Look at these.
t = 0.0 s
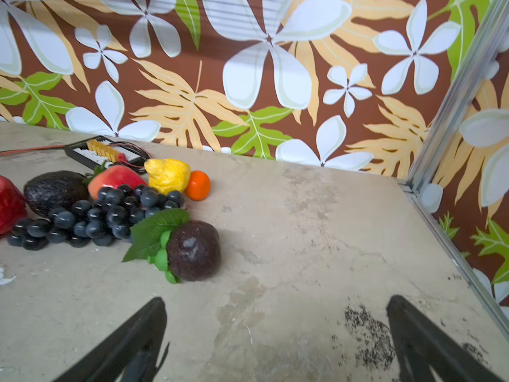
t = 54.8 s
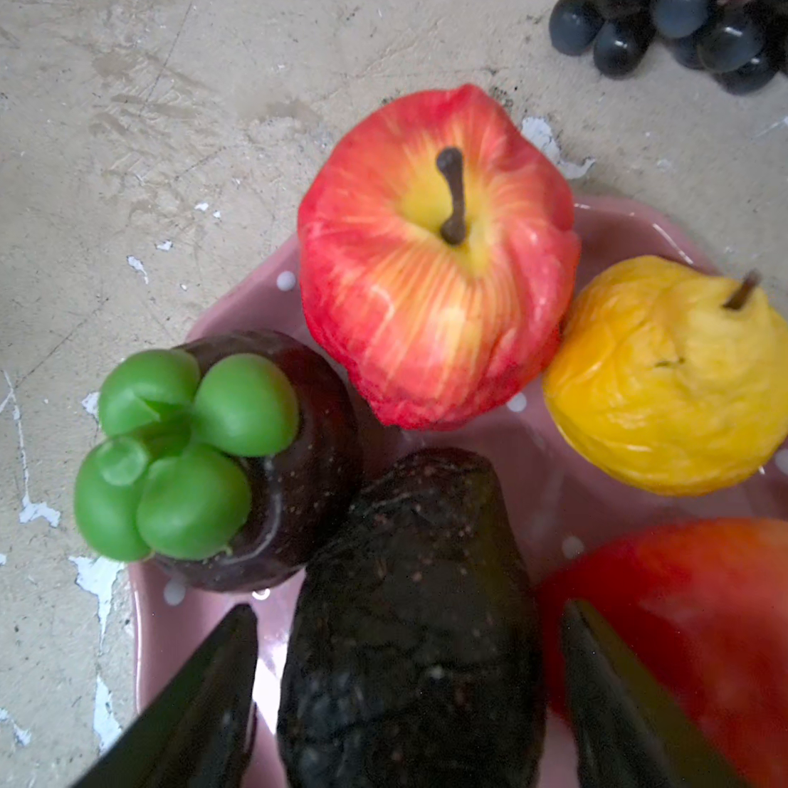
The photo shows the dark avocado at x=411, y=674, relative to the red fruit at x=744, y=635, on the left.
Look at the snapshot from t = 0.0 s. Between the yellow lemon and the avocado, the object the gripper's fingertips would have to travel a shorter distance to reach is the yellow lemon.
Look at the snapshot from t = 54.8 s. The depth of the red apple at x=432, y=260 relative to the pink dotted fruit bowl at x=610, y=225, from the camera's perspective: closer.
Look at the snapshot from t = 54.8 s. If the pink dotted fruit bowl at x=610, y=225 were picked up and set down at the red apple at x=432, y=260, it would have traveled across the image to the left.
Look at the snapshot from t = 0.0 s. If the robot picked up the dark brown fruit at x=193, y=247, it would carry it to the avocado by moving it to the left in the frame.
